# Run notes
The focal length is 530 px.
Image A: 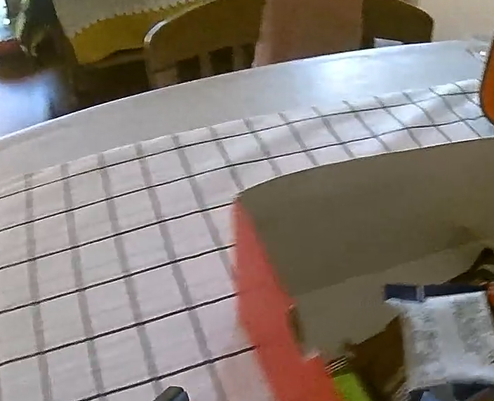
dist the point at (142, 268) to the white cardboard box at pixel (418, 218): 21.0 centimeters
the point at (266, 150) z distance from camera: 50.5 centimeters
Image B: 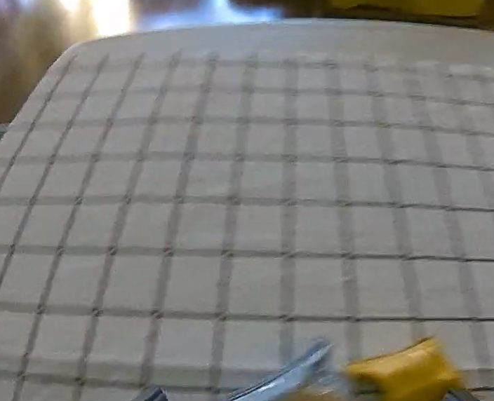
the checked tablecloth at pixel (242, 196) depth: 36.9 centimeters
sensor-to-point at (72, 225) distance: 35.6 centimeters
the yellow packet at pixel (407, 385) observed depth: 23.9 centimeters
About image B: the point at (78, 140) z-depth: 42.6 centimeters
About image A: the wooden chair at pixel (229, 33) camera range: 76.9 centimeters
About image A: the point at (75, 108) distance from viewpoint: 208.2 centimeters
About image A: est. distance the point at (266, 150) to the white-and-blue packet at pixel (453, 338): 29.4 centimeters
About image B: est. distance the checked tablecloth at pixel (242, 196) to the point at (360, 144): 10.8 centimeters
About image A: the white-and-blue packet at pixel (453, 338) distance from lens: 25.1 centimeters
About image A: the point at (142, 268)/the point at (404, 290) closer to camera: The point at (404, 290)
